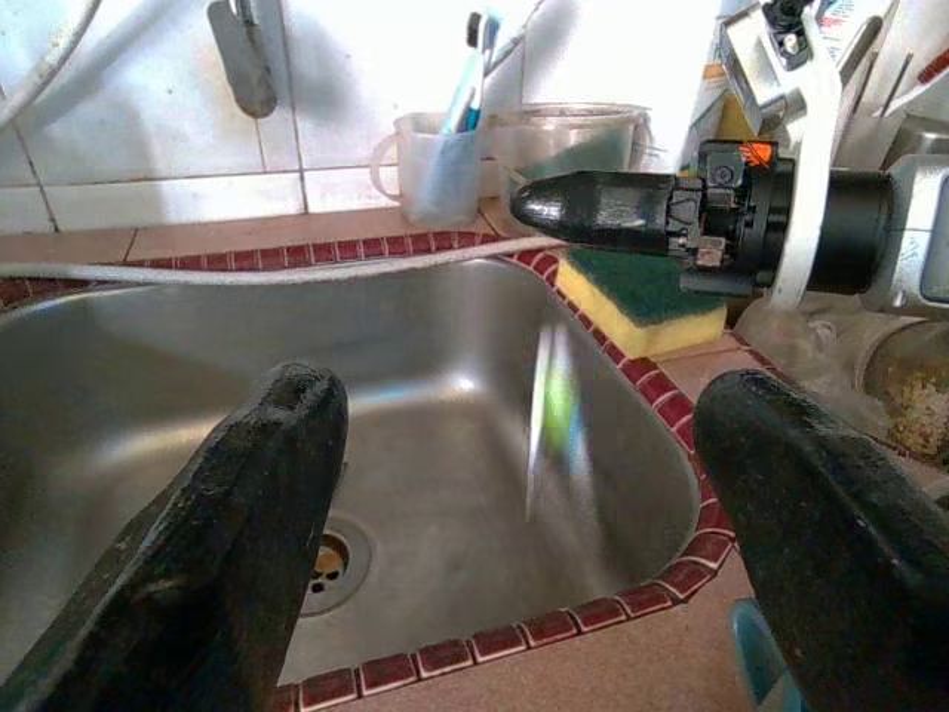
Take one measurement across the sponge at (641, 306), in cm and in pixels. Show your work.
Actual size ~ 10.5 cm
Opposite edges: (565, 296), (726, 317)
Size in the image = sqrt((726 - 565)**2 + (317 - 296)**2) = 162 px
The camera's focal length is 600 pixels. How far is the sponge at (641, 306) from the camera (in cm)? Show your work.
Depth = focal length * actual size / size in the image = 600 * 10.5 / 162 = 38.9 cm
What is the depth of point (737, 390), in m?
0.094
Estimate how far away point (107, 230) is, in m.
0.481
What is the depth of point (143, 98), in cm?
44.3
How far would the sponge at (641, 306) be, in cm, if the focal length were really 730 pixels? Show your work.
Depth = focal length * actual size / size in the image = 730 * 10.5 / 162 = 47.3 cm
